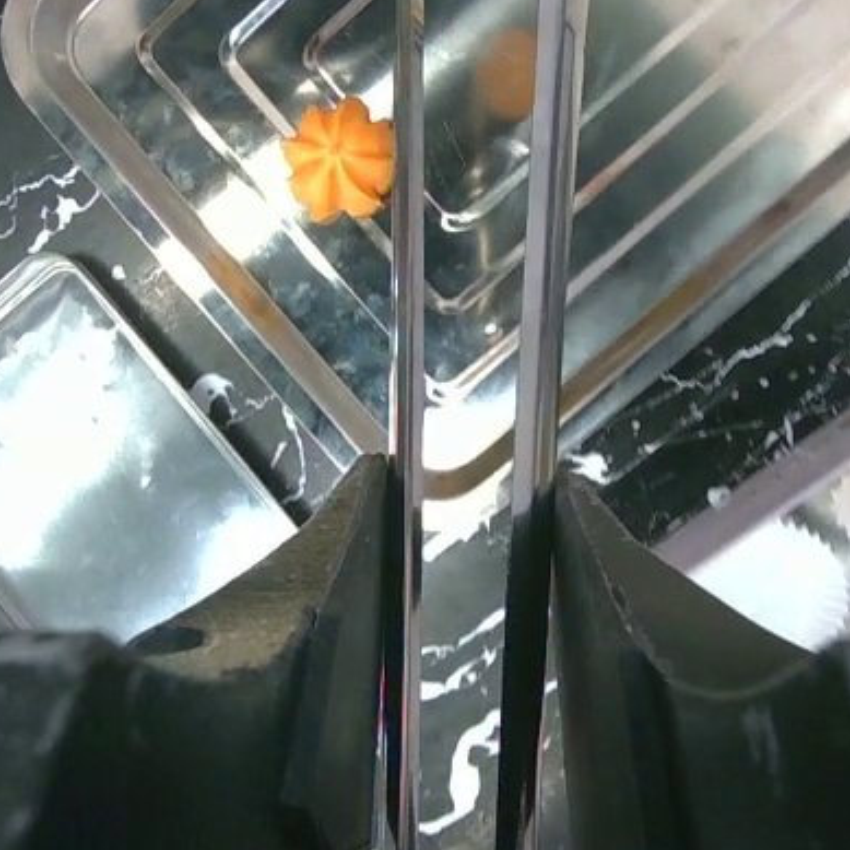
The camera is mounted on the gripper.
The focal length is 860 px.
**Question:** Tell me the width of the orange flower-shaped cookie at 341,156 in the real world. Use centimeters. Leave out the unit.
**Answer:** 3.8

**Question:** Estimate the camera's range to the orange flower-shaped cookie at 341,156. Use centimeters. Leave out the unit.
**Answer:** 30.1

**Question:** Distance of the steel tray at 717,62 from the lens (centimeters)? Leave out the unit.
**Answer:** 30.5

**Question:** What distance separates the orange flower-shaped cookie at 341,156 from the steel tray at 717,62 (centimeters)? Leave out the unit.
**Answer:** 13.8

